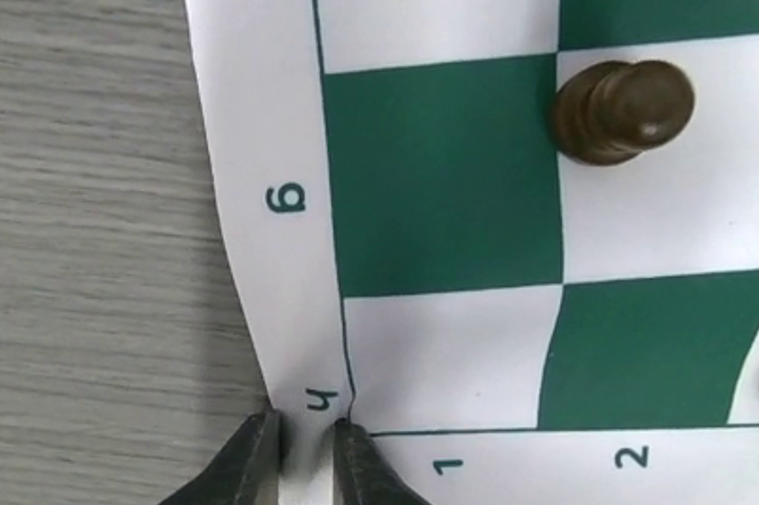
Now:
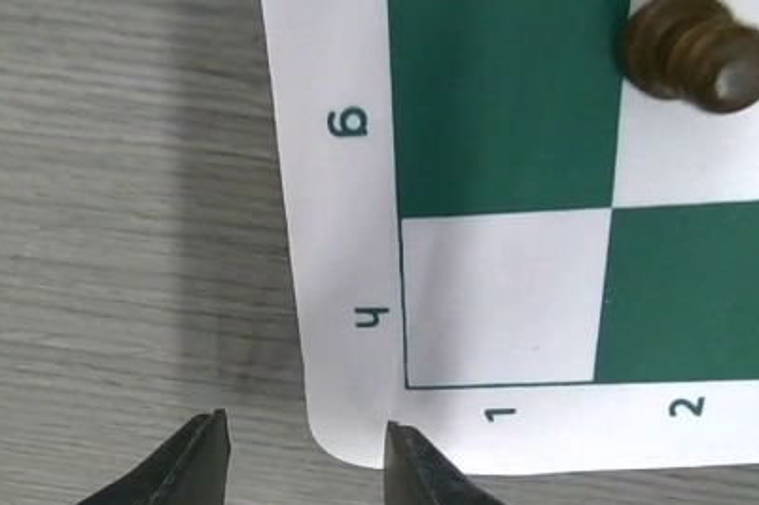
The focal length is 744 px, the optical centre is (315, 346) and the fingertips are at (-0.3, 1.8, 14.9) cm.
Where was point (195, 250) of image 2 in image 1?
[144, 329]
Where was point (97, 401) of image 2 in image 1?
[49, 478]
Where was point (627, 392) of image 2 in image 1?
[571, 440]
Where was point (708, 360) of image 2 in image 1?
[651, 408]
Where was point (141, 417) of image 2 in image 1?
[94, 493]
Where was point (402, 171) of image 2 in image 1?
[341, 243]
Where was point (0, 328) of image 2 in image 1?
out of view
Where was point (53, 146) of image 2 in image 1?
out of view
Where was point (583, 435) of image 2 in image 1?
[532, 487]
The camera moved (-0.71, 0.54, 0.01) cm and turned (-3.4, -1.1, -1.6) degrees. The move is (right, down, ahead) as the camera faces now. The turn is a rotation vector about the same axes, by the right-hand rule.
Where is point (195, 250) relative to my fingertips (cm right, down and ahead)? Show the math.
Match in image 1: (144, 329)
Lens distortion: small
Corrected for the turn = (144, 329) rotated by (3.4, 1.1, 1.6) degrees = (160, 280)
Parallax in x = 160 - 195 = -35 px
Pixels from centre = 160 - 315 = -155 px
Depth = (focal length * move right - pixels from centre * move ahead) / parallax = (744 * (-0.71) - (-155) * 0.01) / (-35) = (-528.24 - (-1.55)) / (-35) = -526.69 / (-35) = 15.0 cm
Right of the camera = (x - centre x) * depth / focal length = (195 - 315) * 15.0 / 744 = -2.4 cm
Down from the camera = (y - centre y) * depth / focal length = (250 - 346) * 15.0 / 744 = -1.9 cm
From the fingertips = (right, down, depth) - fingertips = (-2.4, -1.9, 15.0) - (-0.3, 1.8, 14.9) = (-2.1, -3.7, 0.1) cm
Between the fingers? no
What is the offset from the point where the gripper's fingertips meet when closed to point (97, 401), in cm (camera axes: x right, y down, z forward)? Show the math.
Match in image 1: (49, 478)
Lens distortion: small
Corrected for the turn = (49, 478) rotated by (3.4, 1.1, 1.6) degrees = (64, 425)
Parallax in x = 64 - 97 = -33 px
Pixels from centre = 64 - 315 = -251 px
Depth = (focal length * move right - pixels from centre * move ahead) / parallax = (744 * (-0.71) - (-251) * 0.01) / (-33) = (-528.24 - (-2.51)) / (-33) = -525.73 / (-33) = 15.9 cm
Right of the camera = (x - centre x) * depth / focal length = (97 - 315) * 15.9 / 744 = -4.7 cm
Down from the camera = (y - centre y) * depth / focal length = (401 - 346) * 15.9 / 744 = 1.2 cm
From the fingertips = (right, down, depth) - fingertips = (-4.7, 1.2, 15.9) - (-0.3, 1.8, 14.9) = (-4.4, -0.6, 1.0) cm
Between the fingers? maybe
